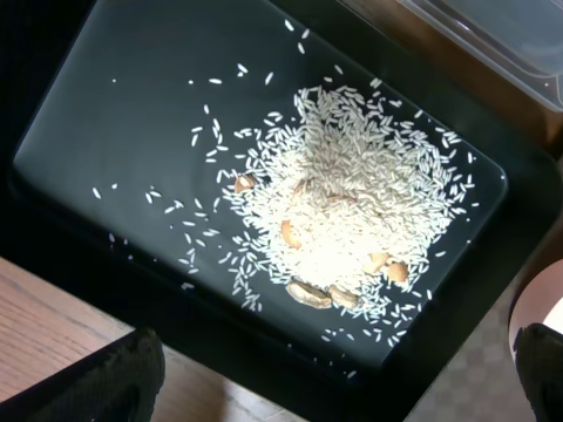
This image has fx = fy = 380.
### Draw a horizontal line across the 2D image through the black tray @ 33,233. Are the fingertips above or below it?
below

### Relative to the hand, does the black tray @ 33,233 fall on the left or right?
left

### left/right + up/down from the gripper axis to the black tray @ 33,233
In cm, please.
left: 16.2 and down: 2.7

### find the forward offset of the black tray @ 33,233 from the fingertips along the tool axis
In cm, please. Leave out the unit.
10.4

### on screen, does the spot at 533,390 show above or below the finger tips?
below

